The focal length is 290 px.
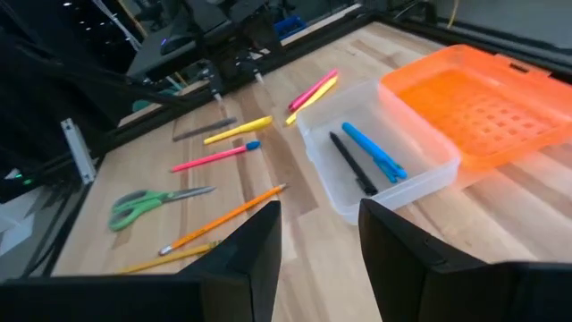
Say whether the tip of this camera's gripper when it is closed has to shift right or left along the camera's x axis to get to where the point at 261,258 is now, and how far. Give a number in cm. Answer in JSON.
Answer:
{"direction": "left", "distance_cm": 1.7}

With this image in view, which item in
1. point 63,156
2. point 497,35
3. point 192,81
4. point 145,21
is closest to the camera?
point 63,156

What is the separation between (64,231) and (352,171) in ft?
1.650

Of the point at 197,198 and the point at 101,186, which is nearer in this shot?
the point at 197,198

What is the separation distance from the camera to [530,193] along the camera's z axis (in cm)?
25.9

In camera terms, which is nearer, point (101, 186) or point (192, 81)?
point (101, 186)

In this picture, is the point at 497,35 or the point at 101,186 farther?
the point at 497,35

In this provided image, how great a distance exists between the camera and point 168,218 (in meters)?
0.423

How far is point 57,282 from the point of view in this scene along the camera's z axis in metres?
0.034

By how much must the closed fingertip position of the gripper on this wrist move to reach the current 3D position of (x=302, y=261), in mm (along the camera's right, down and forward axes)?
(1, 83, 184)

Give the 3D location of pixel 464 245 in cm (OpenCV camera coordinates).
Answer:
(14.9, 7.3, 24.7)

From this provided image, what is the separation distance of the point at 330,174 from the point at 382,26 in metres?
0.461

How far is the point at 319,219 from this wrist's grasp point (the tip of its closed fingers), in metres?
0.220

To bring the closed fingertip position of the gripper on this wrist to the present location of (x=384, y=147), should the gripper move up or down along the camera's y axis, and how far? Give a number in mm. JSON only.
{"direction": "up", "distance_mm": 37}

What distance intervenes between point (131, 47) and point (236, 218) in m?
3.231

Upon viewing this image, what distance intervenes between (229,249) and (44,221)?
3019 millimetres

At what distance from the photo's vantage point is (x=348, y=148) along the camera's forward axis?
0.389 m

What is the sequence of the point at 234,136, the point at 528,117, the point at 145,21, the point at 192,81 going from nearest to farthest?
the point at 528,117 → the point at 234,136 → the point at 192,81 → the point at 145,21

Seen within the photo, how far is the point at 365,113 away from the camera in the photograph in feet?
1.412

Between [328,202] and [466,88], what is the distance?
0.247 metres

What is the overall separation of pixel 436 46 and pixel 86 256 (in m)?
0.660

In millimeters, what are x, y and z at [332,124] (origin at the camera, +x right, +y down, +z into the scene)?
(63, -56, 438)

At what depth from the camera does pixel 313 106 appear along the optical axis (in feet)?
1.420

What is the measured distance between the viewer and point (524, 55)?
0.372m

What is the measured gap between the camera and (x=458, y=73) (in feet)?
1.365

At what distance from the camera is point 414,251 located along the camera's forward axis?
6.5 cm

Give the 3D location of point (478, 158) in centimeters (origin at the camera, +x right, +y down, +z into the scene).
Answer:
(18.2, -0.3, 27.9)
